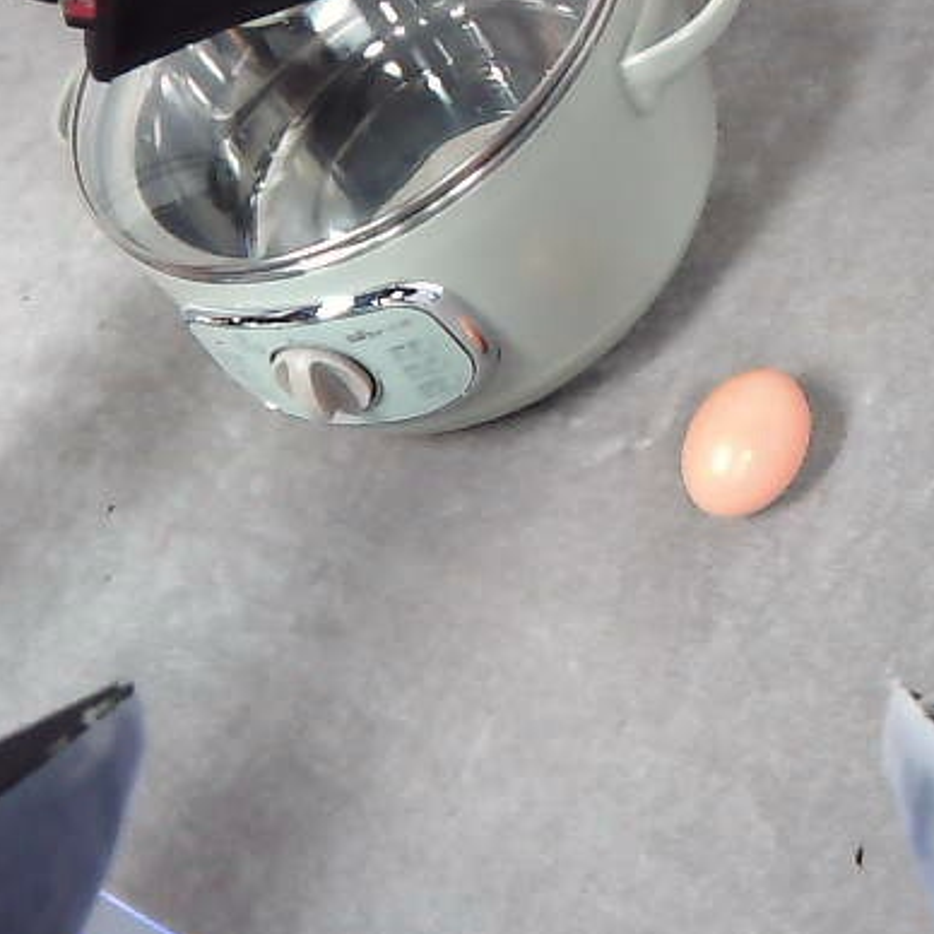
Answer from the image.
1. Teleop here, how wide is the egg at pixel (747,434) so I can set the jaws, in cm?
Edge to edge, the egg at pixel (747,434) spans 4.4 cm.
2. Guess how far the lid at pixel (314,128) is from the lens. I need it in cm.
The lid at pixel (314,128) sits 49.6 cm from the camera.
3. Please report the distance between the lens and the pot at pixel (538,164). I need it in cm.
Along the camera's viewing axis, the pot at pixel (538,164) is 36.0 cm out.
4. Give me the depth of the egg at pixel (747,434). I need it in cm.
The egg at pixel (747,434) is at a depth of 39.0 cm.
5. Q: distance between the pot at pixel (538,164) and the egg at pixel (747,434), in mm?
Taking depth into account, the pot at pixel (538,164) and the egg at pixel (747,434) are 119 mm apart.
